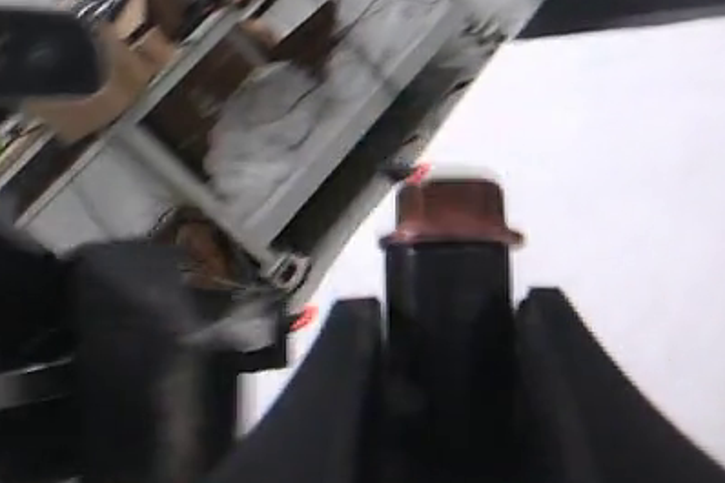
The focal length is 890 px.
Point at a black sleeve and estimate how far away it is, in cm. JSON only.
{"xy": [449, 396], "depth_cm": 10.8}
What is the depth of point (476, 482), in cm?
10.7
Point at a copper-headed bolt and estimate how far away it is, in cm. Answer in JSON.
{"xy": [452, 214], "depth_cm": 11.5}
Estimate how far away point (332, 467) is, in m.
0.09
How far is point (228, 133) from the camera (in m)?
2.38
